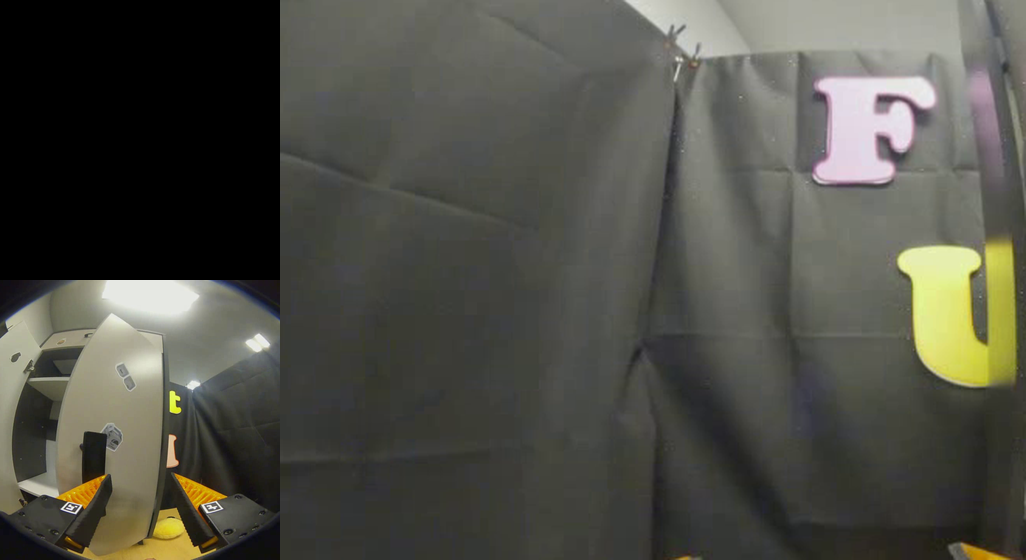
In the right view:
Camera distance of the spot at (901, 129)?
111 centimetres
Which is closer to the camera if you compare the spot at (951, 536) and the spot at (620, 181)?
the spot at (951, 536)
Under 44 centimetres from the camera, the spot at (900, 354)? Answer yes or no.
no
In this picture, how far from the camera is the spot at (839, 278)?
103 centimetres
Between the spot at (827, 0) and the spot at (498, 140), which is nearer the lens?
the spot at (498, 140)
